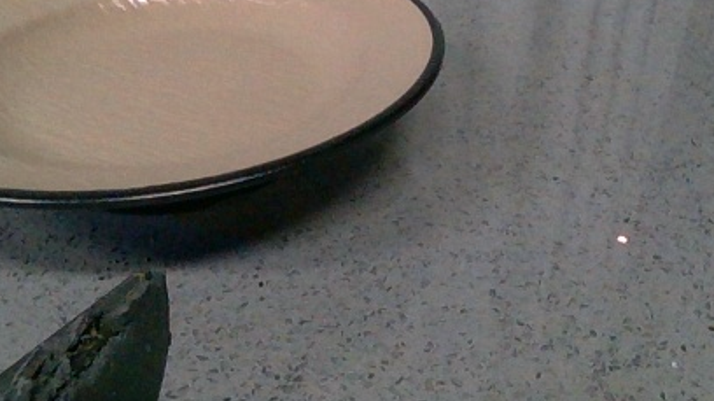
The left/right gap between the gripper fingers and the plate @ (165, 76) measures 10.4 cm to the left.
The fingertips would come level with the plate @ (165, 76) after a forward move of 20.8 cm.
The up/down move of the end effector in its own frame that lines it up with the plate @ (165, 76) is 6.3 cm down.
